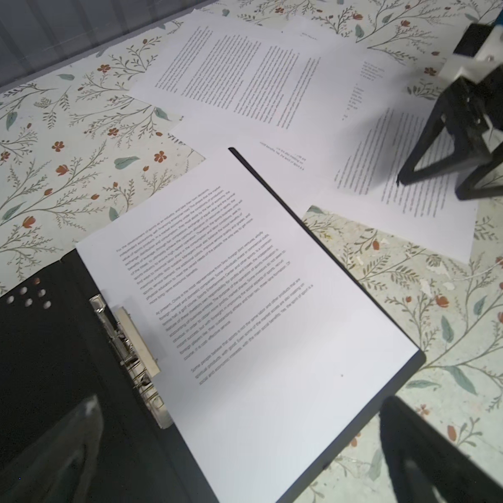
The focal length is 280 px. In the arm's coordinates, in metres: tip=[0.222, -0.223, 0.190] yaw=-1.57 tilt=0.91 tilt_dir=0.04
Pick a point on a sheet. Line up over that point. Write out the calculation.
Sheet: pixel (226, 285)
Going straight down, the gripper lands at: (245, 401)
Error right in the image ~ -0.018 m
Error up in the image ~ 0.102 m
Image right, in the arm's axes = (cos(yaw), sin(yaw)) = (cos(-1.57), sin(-1.57)) = (0.001, -1.000)
Image up, in the arm's axes = (-sin(yaw), cos(yaw)) = (1.000, 0.001)
Move = error right * image right + error up * image up = -0.018 * (0.001, -1.000) + 0.102 * (1.000, 0.001) = (0.102, 0.018) m
New position = tip + move = (0.222, -0.223) + (0.102, 0.018) = (0.324, -0.205) m
Length of the move = sqrt(0.102**2 + 0.018**2) = 0.104 m
Lined up before the move (within 0.02 m)? 0.104 >= 0.02, so no
